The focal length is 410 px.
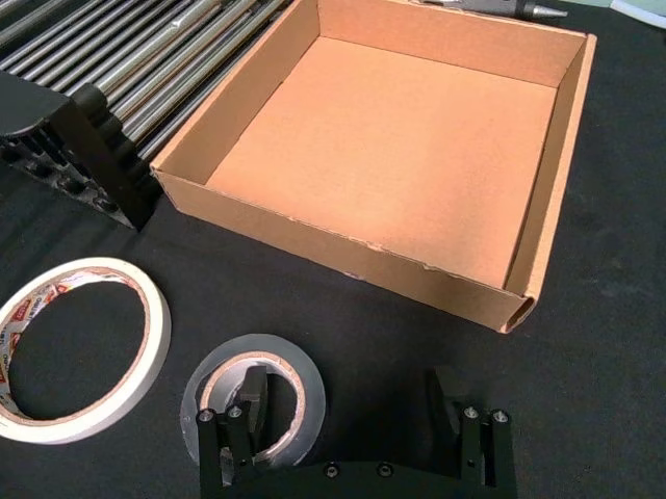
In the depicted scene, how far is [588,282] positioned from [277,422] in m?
0.171

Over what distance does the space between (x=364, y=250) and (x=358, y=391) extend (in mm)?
66

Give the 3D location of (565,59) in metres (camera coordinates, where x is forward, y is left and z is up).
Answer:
(0.272, -0.154, 0.131)

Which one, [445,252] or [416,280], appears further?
[445,252]

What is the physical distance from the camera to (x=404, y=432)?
17.8cm

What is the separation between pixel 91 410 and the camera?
7.06 inches

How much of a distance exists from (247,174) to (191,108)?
0.171 ft

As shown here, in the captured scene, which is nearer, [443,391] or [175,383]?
[443,391]

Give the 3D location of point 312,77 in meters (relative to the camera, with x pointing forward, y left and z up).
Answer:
(0.310, 0.018, 0.136)

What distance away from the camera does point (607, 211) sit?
232mm

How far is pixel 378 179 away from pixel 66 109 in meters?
0.164

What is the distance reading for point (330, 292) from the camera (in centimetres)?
21.6

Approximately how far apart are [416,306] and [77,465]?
0.563 feet

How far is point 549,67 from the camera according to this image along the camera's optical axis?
27.9 cm

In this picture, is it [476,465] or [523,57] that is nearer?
[476,465]

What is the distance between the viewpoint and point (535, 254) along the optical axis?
0.584 ft

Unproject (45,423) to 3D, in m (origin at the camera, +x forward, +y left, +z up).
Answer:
(0.179, 0.128, -0.074)

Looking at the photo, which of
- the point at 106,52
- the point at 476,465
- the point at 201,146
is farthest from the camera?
the point at 106,52

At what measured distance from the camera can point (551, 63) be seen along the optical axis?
0.911 ft

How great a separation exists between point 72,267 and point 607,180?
0.311 m

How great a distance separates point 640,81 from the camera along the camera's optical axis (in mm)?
287

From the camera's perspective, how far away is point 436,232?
231 millimetres

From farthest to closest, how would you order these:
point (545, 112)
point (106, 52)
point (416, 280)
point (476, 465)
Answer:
point (106, 52), point (545, 112), point (416, 280), point (476, 465)
